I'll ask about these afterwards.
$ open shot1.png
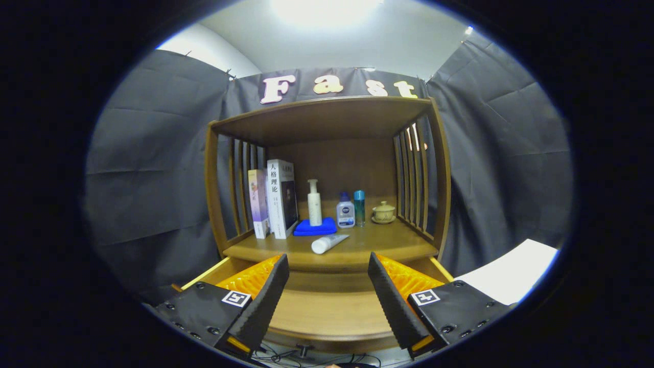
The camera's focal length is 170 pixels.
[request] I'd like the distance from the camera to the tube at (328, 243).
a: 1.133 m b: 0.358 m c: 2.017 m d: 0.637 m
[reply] b
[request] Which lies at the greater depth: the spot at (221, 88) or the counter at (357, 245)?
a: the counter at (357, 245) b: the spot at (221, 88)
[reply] b
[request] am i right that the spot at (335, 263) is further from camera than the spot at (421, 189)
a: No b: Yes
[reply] a
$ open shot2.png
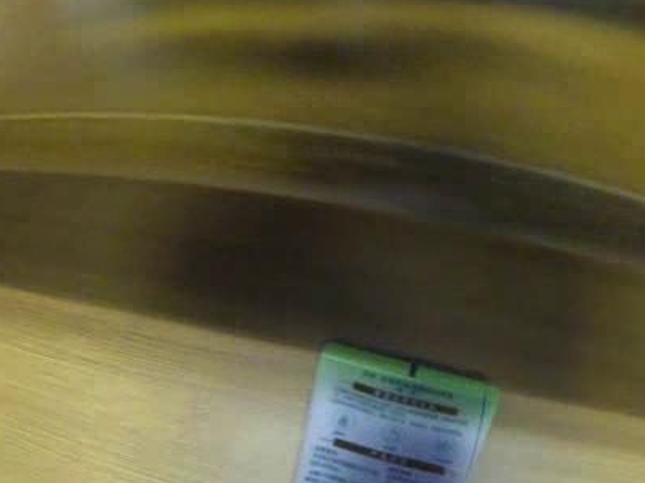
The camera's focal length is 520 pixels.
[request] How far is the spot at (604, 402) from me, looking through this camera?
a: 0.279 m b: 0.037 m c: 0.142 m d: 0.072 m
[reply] c
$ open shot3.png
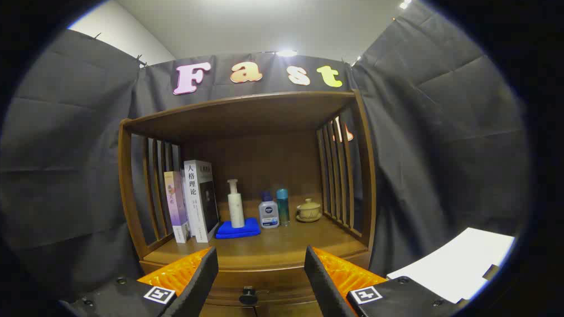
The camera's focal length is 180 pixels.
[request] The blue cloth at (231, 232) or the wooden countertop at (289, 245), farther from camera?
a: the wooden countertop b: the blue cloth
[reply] b
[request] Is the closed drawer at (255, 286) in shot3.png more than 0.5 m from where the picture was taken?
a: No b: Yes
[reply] a
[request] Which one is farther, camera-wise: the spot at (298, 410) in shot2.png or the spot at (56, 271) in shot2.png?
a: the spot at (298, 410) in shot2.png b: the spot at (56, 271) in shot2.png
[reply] b
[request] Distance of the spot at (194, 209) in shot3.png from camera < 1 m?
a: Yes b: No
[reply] a
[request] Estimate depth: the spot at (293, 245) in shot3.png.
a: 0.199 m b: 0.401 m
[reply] b
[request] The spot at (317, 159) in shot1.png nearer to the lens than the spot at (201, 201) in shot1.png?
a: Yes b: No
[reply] a
